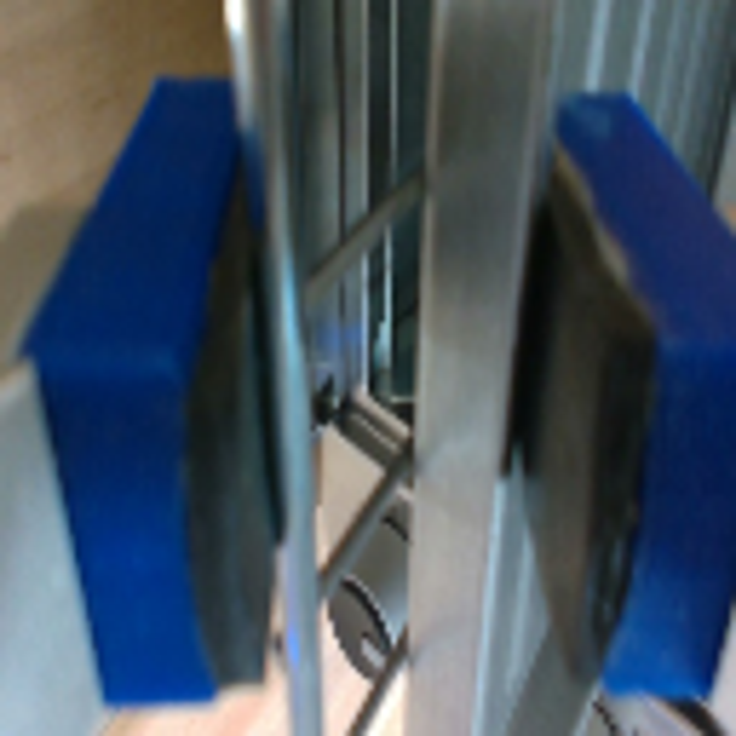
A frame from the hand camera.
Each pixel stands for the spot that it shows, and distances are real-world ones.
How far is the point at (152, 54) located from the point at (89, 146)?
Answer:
2.4 centimetres
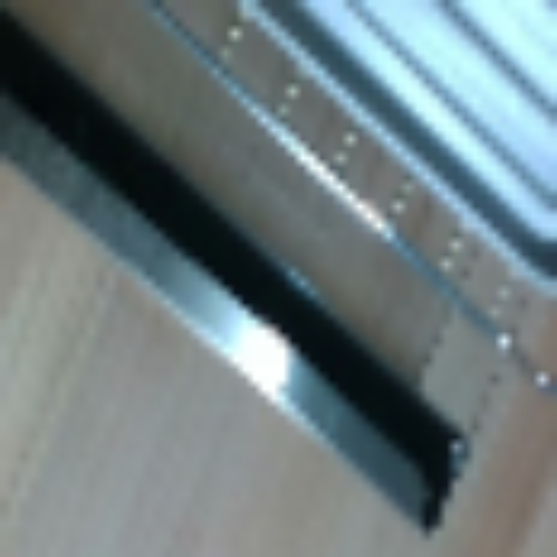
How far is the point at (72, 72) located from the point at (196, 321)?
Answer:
8.5 centimetres
